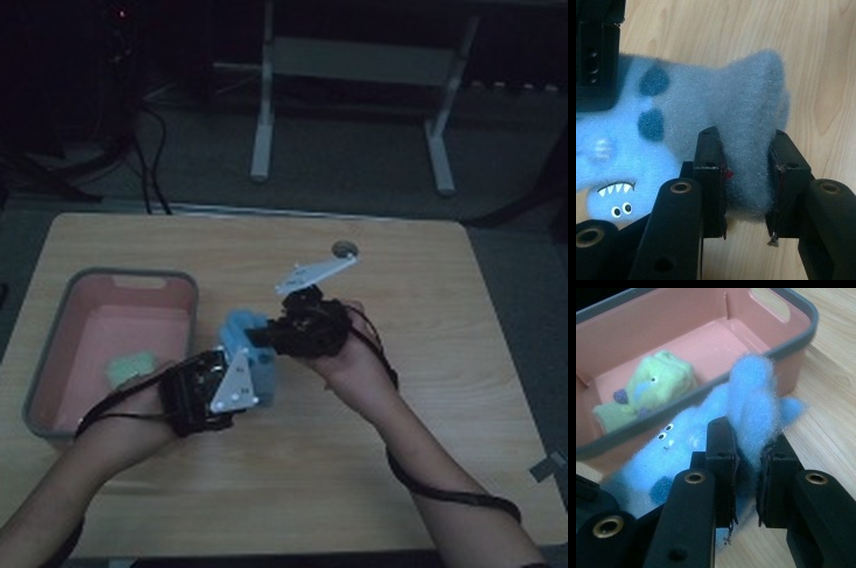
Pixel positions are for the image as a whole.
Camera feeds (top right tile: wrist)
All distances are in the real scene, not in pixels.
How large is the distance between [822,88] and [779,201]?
188 mm

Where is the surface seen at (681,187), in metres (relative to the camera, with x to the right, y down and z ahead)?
(-0.010, 0.013, 0.070)

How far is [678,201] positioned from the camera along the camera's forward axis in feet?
0.206

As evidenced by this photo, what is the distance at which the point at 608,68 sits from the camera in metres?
0.106

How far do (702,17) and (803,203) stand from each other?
0.979ft

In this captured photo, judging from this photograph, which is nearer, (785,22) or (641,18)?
(785,22)

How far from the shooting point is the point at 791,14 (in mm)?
269

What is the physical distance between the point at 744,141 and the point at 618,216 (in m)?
0.079

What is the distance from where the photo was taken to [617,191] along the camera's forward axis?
122 millimetres

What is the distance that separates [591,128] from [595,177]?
0.024m

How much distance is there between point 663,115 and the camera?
0.100 metres

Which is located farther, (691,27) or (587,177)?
(691,27)

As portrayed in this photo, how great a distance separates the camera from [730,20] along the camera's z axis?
0.296 m

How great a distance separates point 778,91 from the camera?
0.091 meters

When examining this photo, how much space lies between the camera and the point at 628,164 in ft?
0.382

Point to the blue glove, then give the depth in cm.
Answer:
[646, 130], 10.2 cm

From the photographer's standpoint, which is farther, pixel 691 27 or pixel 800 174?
pixel 691 27

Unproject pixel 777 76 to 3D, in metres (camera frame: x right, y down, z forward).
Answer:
(0.022, -0.023, 0.090)
